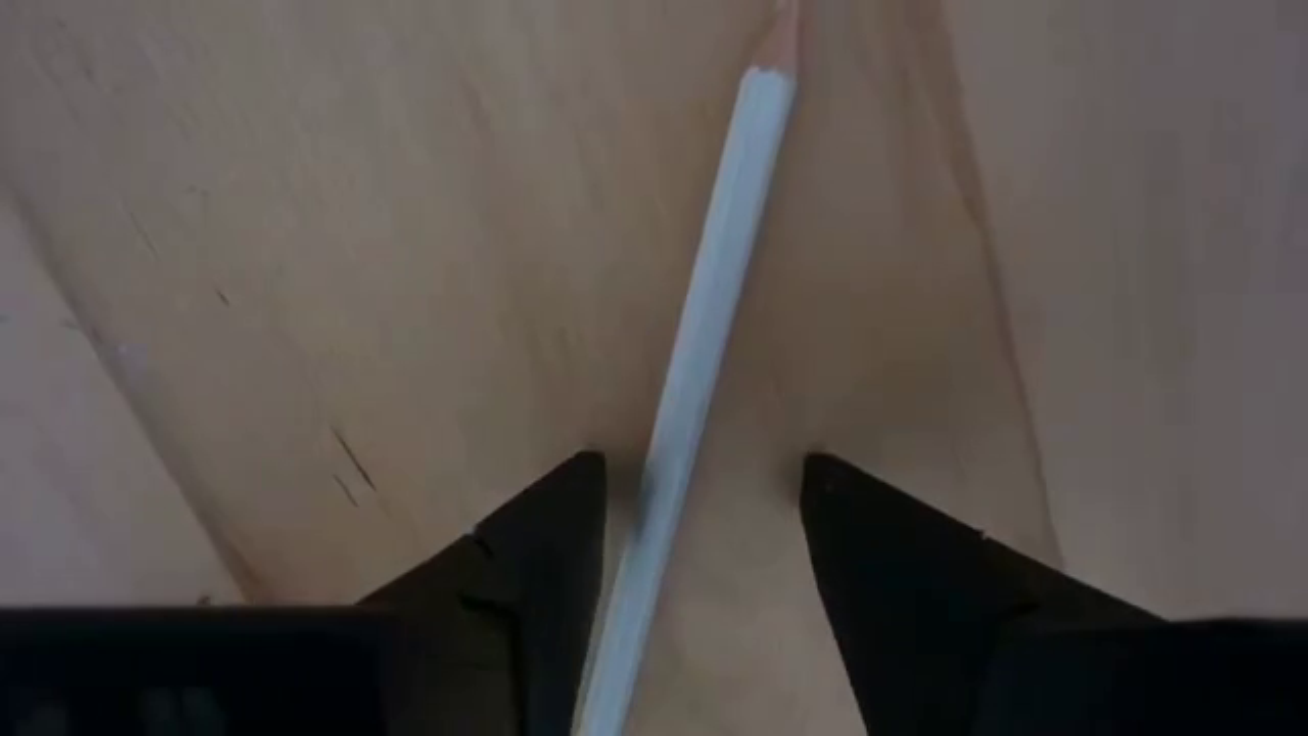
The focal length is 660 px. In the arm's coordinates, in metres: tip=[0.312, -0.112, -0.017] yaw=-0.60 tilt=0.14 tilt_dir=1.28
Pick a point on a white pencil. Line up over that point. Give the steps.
White pencil: at (695, 369)
Going straight down, the gripper lands at: (719, 489)
Error right in the image ≈ -0.004 m
Error up in the image ≈ 0.022 m
Image right, in the arm's axes = (cos(yaw), sin(yaw)) = (cos(-0.60), sin(-0.60)) = (0.825, -0.565)
Image up, in the arm's axes = (-sin(yaw), cos(yaw)) = (0.565, 0.825)
Move = error right × image right + error up × image up = -0.004 × (0.825, -0.565) + 0.022 × (0.565, 0.825) = (0.009, 0.020) m
Goal = tip + move = (0.312, -0.112) + (0.009, 0.020) = (0.321, -0.092) m
Length of the move = √(0.009² + 0.020²) = 0.022 m
Already lined up (within 0.02 m)? 0.022 ≥ 0.02, so no
